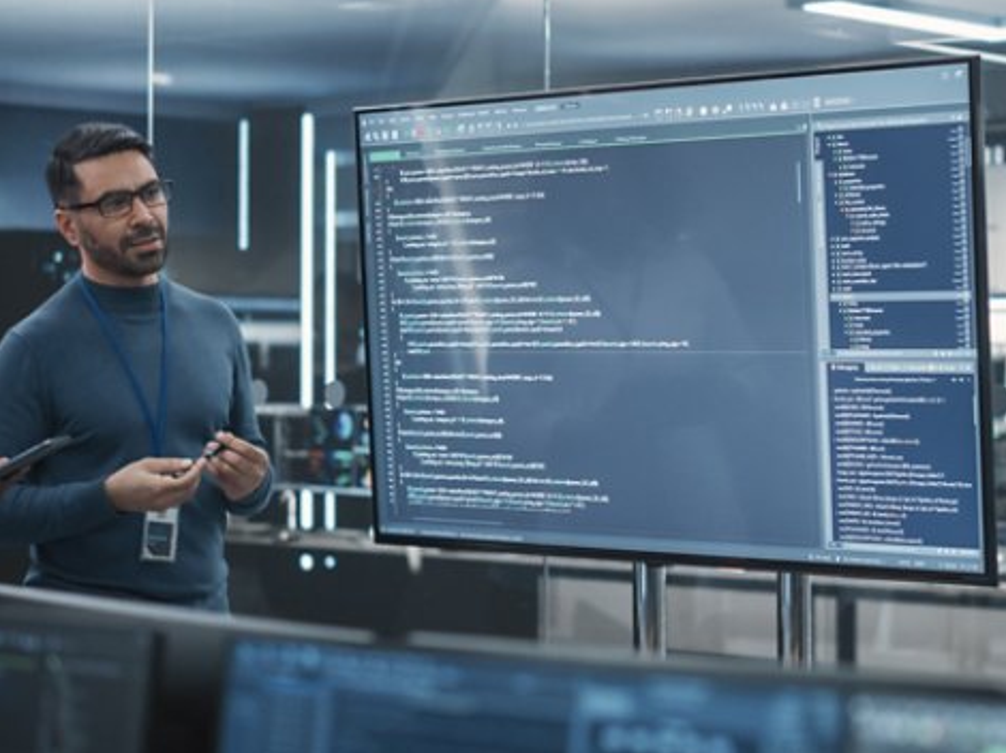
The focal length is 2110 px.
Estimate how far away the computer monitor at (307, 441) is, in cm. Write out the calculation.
Opposite edges: (263, 437), (369, 437)
True size ≈ 24.8 cm
Size in the image = 369 - 263 = 106 px
Depth = focal length × true size / size in the image = 2110 × 24.8 / 106 = 493.7 cm
